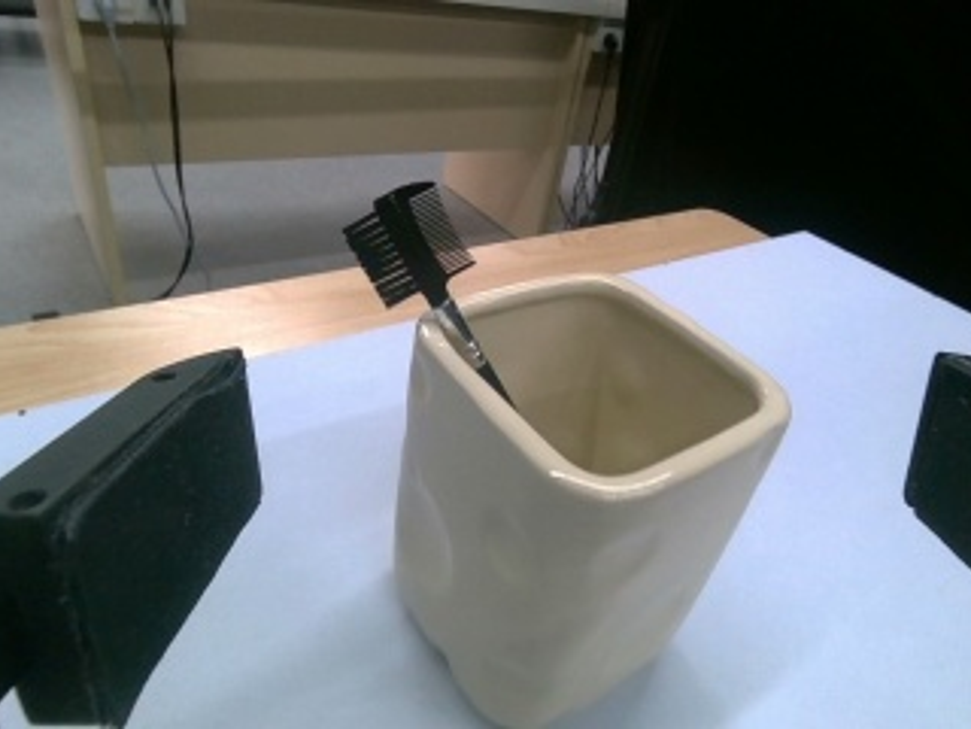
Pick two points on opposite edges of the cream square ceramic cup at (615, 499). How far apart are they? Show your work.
Actual size: about 9.8 cm
Opposite edges: (398, 484), (746, 508)
Size in the image = sqrt((746 - 398)^2 + (508 - 484)^2) = 349 px
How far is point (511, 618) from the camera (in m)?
0.165
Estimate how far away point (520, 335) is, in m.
0.204
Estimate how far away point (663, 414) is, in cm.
21.2
